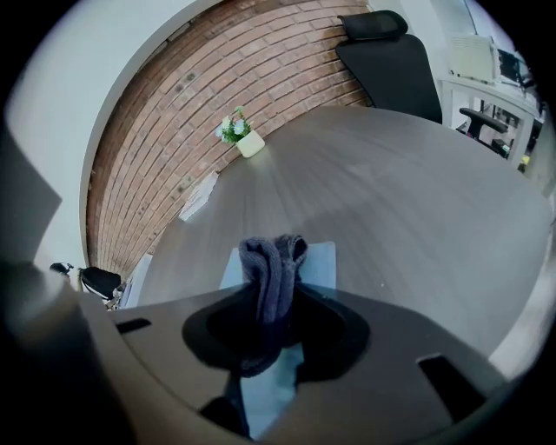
quick q: the spot at [250, 302] farther from cam than the spot at [196, 278]?
No.
Estimate how far from the lens the spot at [367, 293] is. Give it in mm.
It's 87 millimeters away.
What's the depth to the spot at [168, 279]? Give it in mm.
It's 303 millimeters away.
